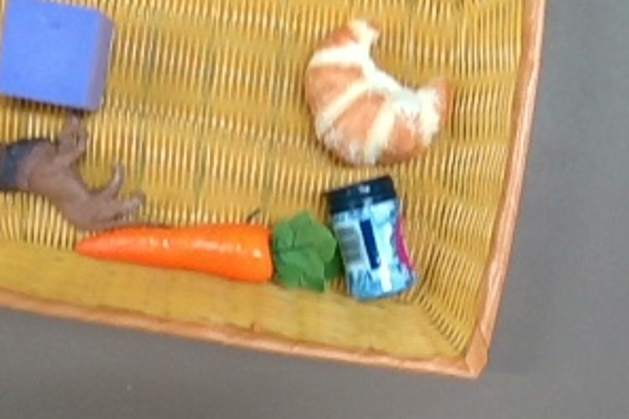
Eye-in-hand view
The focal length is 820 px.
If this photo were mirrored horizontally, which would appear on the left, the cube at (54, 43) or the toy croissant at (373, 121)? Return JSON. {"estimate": "the toy croissant"}
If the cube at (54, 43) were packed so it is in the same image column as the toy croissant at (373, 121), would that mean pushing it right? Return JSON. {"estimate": "yes"}
